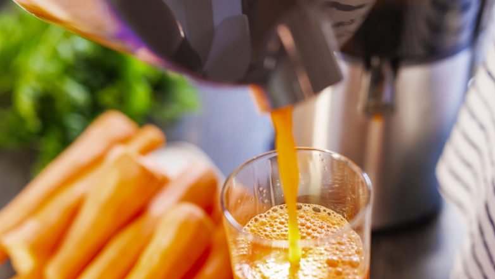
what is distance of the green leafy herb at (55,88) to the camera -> 82.0cm
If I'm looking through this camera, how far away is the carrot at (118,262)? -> 68.6cm
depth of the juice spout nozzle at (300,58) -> 45.5cm
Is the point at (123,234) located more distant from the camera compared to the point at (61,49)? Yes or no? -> no
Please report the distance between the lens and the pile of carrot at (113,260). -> 68.5cm
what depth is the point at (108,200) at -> 68.9cm
